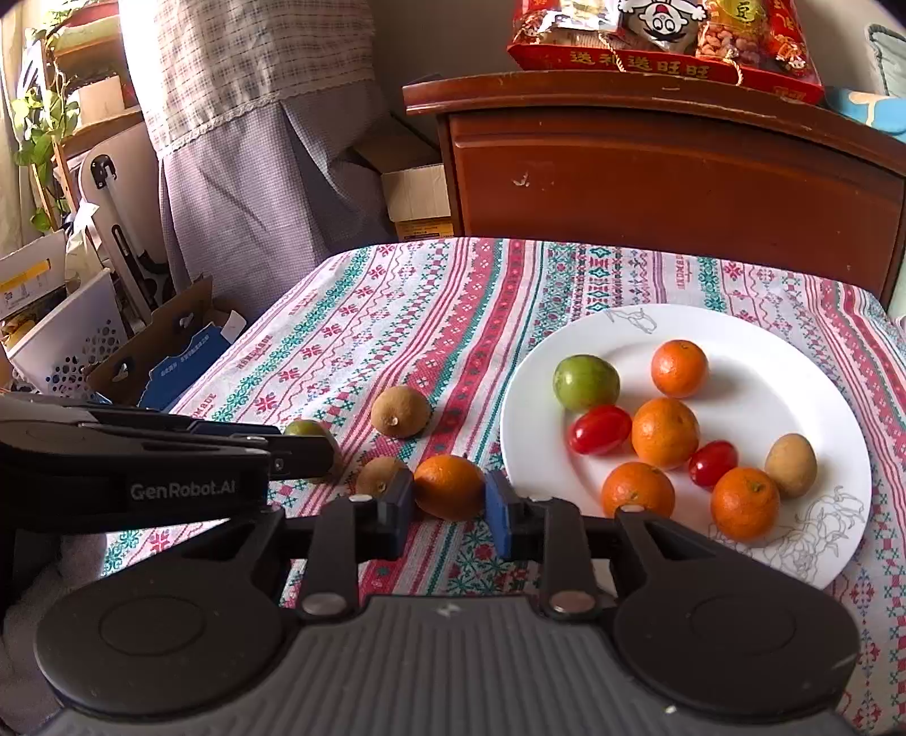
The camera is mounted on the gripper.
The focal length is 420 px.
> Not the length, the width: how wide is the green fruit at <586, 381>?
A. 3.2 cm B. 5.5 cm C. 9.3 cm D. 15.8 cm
A
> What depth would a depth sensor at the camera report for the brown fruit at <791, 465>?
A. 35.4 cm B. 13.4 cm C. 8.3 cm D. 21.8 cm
B
